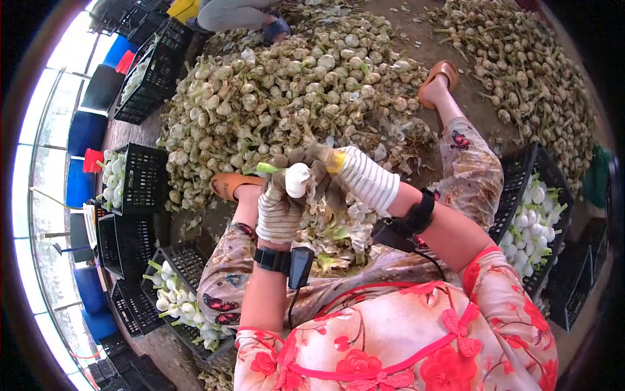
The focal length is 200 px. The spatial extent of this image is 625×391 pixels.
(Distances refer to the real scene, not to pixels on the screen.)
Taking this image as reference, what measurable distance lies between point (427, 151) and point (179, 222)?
3.555ft

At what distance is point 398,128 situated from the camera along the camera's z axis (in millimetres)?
597

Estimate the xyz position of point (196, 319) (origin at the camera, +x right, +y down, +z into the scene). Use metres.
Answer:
(-0.431, 0.400, 0.535)

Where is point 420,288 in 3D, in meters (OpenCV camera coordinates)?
(0.130, 0.102, 0.213)

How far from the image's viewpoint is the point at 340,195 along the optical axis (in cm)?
28.7

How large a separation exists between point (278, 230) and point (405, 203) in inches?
7.36

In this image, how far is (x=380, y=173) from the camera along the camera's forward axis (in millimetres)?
234

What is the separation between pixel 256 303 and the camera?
0.294 meters

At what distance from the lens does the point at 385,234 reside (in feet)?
0.880

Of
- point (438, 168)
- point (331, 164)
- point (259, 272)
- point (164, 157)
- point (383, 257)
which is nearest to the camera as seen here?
point (331, 164)

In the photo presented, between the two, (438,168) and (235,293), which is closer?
(235,293)

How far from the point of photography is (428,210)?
0.761 ft

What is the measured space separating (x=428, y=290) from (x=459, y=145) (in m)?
0.360

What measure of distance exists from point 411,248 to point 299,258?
17.4cm

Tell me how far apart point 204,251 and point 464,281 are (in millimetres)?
875

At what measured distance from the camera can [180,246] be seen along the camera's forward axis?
2.170 feet

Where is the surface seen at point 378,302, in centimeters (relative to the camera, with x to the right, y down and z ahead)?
(7.8, 12.2, 22.8)

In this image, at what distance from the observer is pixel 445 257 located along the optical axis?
0.257 metres

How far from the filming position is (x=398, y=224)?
25.9 cm

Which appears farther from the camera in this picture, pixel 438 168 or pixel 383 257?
pixel 438 168

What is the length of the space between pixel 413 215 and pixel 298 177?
16.2 centimetres

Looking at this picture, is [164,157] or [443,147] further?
[164,157]

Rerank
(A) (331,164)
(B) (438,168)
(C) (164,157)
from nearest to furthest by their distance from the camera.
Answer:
(A) (331,164), (B) (438,168), (C) (164,157)
